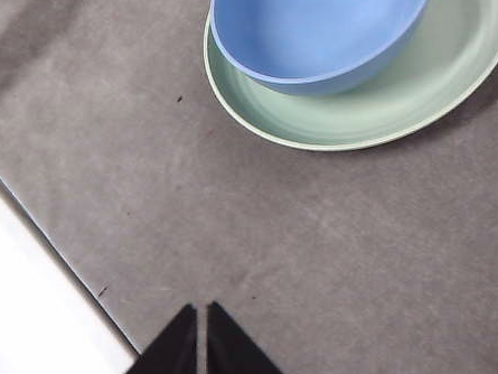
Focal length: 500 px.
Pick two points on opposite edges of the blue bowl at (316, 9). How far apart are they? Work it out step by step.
True size ≈ 13.2 cm
Edges: (212, 13), (421, 13)
Apparent size = 421 − 212 = 209 px
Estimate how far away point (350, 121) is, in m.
0.33
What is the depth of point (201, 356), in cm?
32.1
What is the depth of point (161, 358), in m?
0.09
